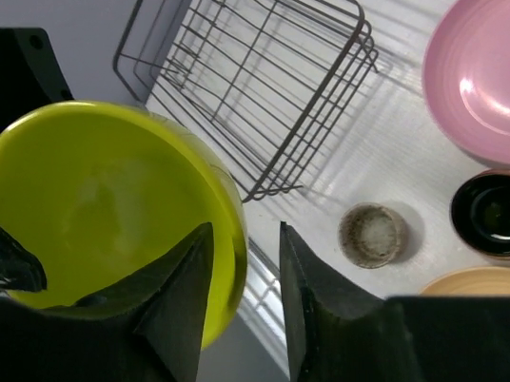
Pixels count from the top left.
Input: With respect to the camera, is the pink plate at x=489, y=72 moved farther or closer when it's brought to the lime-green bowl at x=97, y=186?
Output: closer
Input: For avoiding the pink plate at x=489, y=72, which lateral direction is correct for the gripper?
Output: left
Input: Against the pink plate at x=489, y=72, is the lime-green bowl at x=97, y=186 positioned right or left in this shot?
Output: left
